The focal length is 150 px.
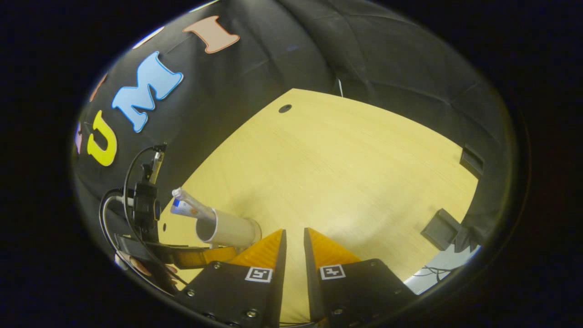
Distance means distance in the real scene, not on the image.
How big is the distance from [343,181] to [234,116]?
564 millimetres

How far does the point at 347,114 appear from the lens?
0.359 m

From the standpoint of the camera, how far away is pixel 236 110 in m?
0.575

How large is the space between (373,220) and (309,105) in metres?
0.456

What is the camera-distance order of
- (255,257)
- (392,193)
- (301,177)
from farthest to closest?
1. (301,177)
2. (392,193)
3. (255,257)

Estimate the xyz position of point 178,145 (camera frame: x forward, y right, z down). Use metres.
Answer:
(0.528, -0.491, -0.168)

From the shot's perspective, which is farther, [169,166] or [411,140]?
[169,166]

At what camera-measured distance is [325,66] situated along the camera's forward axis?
56.5cm

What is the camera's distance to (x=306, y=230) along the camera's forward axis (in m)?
0.146

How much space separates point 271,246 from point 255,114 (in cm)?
66.7

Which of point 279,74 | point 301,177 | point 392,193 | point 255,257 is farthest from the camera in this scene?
point 279,74

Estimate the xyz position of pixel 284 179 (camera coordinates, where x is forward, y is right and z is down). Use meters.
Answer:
(0.341, -0.006, 0.003)

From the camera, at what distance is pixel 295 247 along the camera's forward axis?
24.5 centimetres

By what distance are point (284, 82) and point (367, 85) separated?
14.81 inches

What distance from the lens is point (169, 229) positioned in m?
0.479

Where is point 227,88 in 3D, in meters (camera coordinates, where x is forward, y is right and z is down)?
(0.479, -0.247, -0.418)

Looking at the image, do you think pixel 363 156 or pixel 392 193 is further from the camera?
pixel 363 156

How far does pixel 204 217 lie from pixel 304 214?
0.181 metres

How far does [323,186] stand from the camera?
28.8 cm

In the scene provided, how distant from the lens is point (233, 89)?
49.5 cm

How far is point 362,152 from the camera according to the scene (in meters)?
0.281

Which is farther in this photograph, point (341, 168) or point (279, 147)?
point (279, 147)

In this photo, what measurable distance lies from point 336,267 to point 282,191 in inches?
10.20
